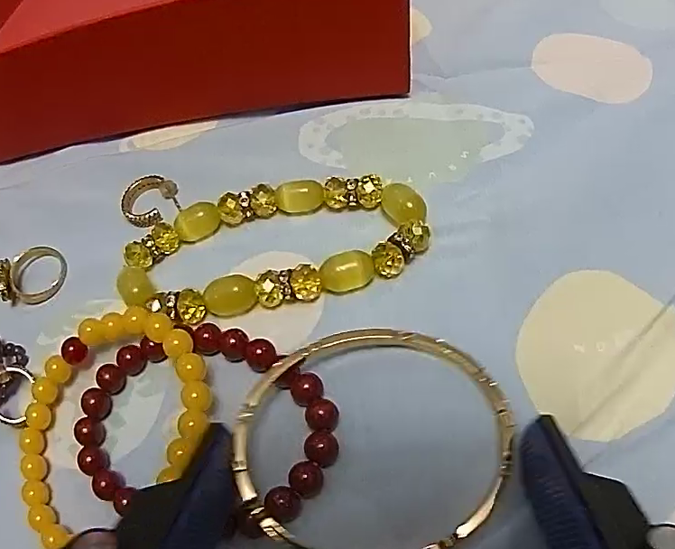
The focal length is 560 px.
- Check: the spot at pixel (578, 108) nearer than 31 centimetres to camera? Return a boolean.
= True
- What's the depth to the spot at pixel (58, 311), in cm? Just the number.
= 15.6
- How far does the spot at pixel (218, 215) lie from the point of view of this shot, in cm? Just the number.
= 16.2
